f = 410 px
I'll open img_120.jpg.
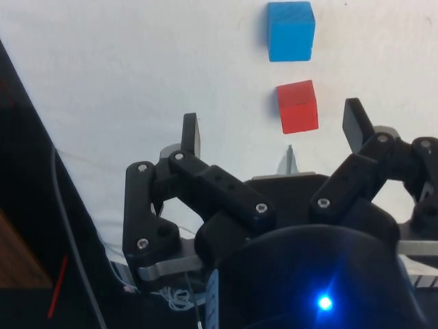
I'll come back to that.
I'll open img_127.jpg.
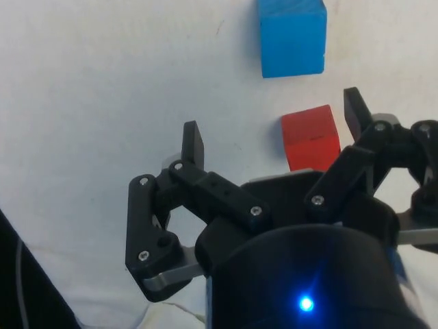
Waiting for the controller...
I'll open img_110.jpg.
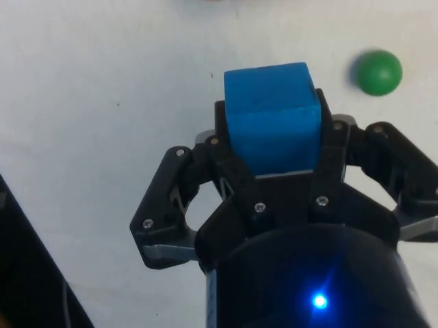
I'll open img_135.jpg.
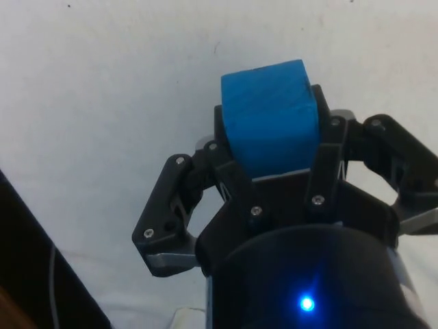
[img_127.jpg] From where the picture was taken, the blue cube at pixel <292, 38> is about 313 millimetres away.
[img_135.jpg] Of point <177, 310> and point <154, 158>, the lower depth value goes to point <154, 158>.
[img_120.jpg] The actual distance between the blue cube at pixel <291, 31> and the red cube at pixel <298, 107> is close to 110 millimetres.
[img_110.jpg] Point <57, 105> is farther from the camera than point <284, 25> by 65 millimetres.
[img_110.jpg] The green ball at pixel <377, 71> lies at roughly 396 millimetres from the camera.
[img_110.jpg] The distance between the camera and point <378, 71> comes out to 396 millimetres.
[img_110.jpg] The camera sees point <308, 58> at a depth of 428 millimetres.
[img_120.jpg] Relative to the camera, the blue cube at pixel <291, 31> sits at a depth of 469 millimetres.
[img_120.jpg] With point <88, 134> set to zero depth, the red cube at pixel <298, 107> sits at -111 millimetres.
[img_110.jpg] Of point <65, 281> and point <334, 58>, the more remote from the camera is point <65, 281>.
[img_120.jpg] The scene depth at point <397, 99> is 600 millimetres.
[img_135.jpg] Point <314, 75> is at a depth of 410 millimetres.
